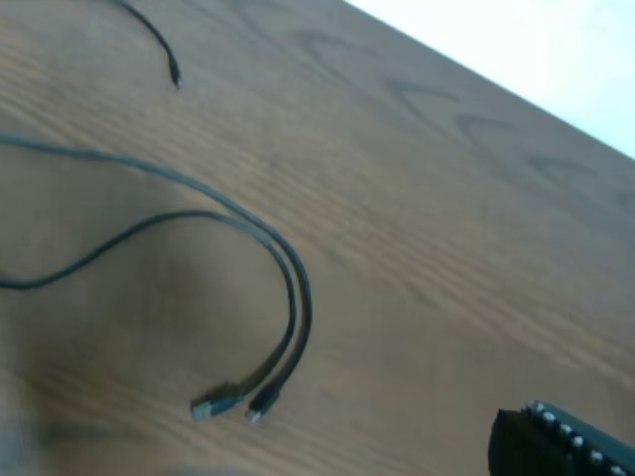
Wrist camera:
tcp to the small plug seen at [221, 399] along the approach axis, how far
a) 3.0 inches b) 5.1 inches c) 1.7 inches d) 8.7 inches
d)
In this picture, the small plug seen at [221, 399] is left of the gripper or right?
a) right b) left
b)
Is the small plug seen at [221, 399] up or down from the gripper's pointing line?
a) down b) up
a)
